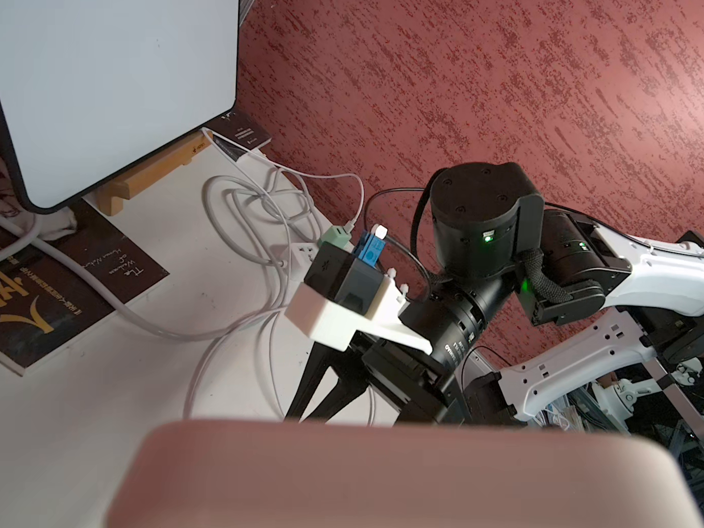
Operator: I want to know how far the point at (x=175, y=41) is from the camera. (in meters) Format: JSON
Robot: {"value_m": 0.441}
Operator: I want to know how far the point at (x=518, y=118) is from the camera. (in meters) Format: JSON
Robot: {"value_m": 0.611}
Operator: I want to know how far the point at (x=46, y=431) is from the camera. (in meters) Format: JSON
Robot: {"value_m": 0.303}
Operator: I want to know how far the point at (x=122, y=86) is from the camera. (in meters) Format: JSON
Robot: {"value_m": 0.378}
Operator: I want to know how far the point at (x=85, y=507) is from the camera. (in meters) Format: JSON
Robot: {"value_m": 0.292}
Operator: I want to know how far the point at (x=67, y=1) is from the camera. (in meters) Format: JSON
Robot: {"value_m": 0.299}
